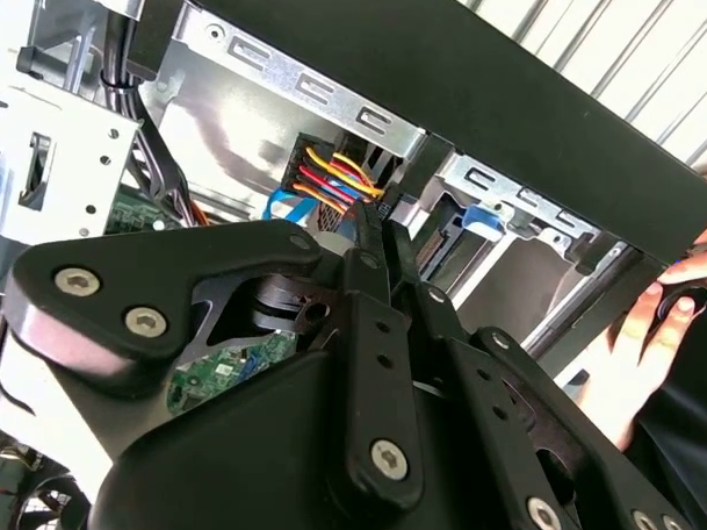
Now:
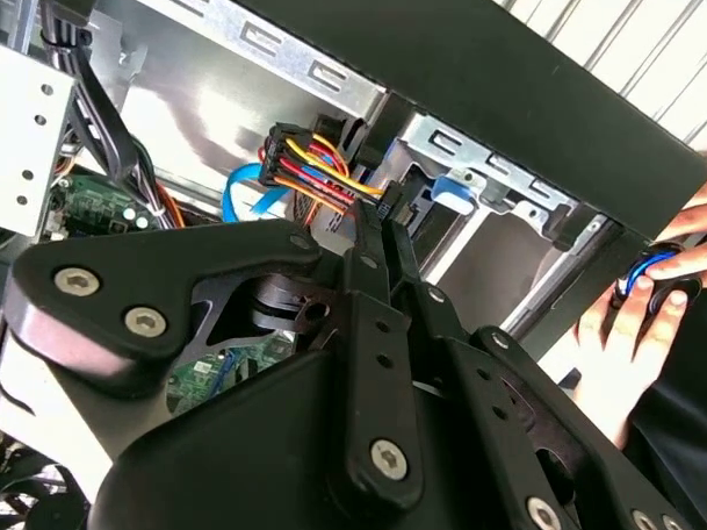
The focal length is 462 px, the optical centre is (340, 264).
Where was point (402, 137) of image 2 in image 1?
[439, 174]
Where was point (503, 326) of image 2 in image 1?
[523, 341]
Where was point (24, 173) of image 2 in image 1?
[88, 208]
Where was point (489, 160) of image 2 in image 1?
[520, 194]
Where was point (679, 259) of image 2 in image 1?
[687, 264]
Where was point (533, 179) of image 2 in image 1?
[560, 210]
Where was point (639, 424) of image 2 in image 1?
[646, 425]
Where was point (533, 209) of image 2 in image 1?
[557, 235]
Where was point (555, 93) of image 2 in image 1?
[585, 135]
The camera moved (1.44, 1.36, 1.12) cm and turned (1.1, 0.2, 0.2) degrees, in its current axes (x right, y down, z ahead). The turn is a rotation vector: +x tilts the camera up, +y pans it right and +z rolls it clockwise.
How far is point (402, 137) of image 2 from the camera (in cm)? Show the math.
In image 1: (439, 174)
Lens distortion: small
Without the rotation = (439, 174) rotated by (-1.1, -0.2, -0.2) degrees = (437, 183)
Parallax in y = 183 - 137 = 46 px
Pixels from centre = 183 - 264 = -81 px
Depth = (focal length * move down - pixels from centre * move ahead) / parallax = (462 * 1.36 - (-81) * 1.12) / 46 = (628.32 - (-90.72)) / 46 = 719.04 / 46 = 15.6 cm
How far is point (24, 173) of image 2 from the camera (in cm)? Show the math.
In image 1: (88, 208)
Lens distortion: small
Without the rotation = (88, 208) rotated by (-1.1, -0.2, -0.2) degrees = (86, 218)
Parallax in x = 86 - 24 = 62 px
Pixels from centre = 86 - 340 = -254 px
Depth = (focal length * move right - pixels from centre * move ahead) / parallax = (462 * 1.44 - (-254) * 1.12) / 62 = (665.28 - (-284.48)) / 62 = 949.76 / 62 = 15.3 cm
